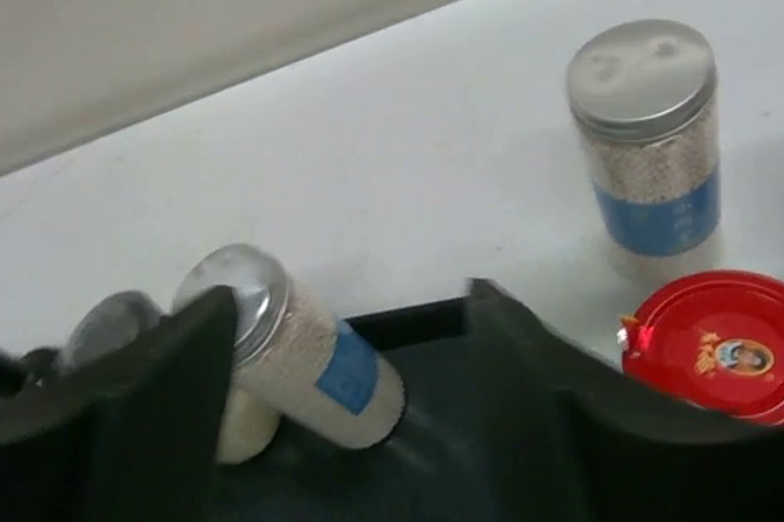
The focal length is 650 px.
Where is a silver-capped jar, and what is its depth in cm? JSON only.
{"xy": [646, 142], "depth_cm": 26.4}
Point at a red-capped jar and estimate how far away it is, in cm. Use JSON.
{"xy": [733, 348], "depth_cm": 20.6}
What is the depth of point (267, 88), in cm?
63.9
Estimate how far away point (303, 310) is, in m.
0.306
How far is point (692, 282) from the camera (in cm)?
22.4
